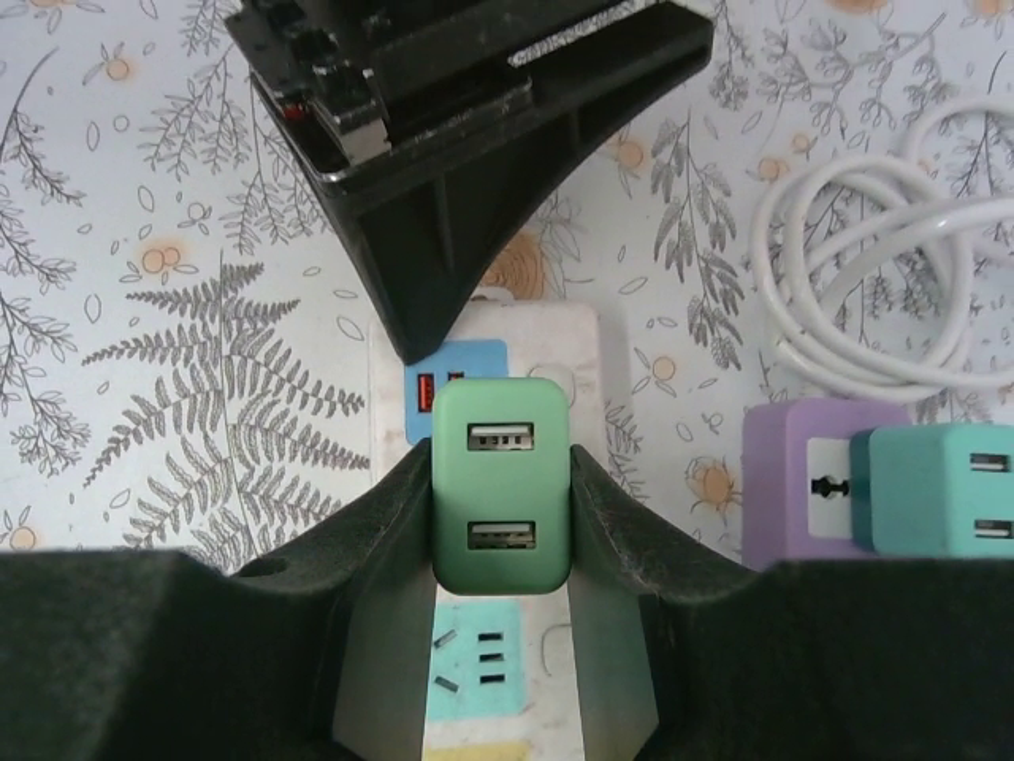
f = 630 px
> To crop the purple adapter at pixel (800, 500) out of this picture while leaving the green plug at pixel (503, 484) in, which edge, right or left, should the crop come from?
Right.
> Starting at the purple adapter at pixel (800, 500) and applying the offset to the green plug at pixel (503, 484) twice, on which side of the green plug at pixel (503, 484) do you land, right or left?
Left.
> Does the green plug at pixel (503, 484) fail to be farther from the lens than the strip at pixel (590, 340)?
Yes.
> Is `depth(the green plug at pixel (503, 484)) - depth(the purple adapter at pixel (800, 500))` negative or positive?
Negative.
